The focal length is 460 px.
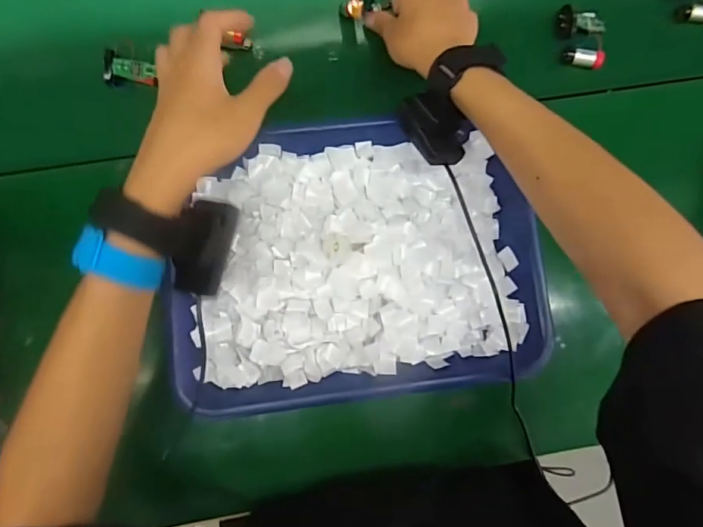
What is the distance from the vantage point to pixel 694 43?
50.5 cm

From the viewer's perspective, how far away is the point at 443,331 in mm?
422

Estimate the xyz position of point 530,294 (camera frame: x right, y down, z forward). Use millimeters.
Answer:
(164, 29, 427)

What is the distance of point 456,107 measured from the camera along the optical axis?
1.190ft

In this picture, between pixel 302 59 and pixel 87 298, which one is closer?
pixel 87 298

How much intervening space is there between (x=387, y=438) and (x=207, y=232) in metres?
0.264

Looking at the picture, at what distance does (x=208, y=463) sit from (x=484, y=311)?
28.7cm

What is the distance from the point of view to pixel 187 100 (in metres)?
0.292

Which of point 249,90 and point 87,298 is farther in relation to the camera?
point 249,90

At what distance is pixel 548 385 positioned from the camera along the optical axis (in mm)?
469

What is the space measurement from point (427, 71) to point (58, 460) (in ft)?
1.196

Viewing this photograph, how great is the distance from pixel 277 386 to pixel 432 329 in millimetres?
148

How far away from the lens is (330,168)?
0.440 m

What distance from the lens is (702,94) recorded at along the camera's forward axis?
48.3cm

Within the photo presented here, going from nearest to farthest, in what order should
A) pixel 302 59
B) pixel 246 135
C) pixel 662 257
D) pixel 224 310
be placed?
pixel 662 257 → pixel 246 135 → pixel 224 310 → pixel 302 59

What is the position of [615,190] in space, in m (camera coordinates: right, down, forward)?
(0.162, -0.045, 0.285)

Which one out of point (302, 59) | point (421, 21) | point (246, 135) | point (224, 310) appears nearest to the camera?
point (246, 135)

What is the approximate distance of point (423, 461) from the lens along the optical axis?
43.9cm

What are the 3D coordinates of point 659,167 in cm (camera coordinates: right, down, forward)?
(34.8, -10.9, 52.5)

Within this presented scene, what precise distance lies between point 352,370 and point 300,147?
21.2 cm

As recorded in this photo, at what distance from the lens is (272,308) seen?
419 mm

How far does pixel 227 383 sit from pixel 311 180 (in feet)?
0.655

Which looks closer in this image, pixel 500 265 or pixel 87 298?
pixel 87 298
